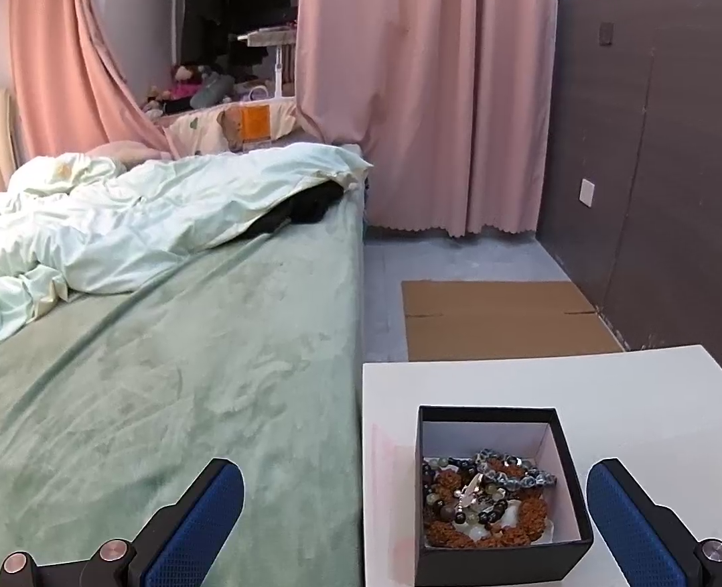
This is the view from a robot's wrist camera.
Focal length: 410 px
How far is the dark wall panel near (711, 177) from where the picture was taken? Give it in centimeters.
The camera is 67.4cm from the dark wall panel near (711, 177).
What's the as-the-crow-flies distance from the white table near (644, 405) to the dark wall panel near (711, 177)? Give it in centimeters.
Roughly 74.1cm.
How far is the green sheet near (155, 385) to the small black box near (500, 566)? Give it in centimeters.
Straight line: 37.0cm.
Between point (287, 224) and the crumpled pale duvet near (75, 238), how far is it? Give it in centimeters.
It comes to 42.3cm.
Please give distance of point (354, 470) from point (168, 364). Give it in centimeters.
Roughly 25.4cm in a straight line.
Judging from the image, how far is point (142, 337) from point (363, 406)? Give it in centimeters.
Approximately 31.3cm.
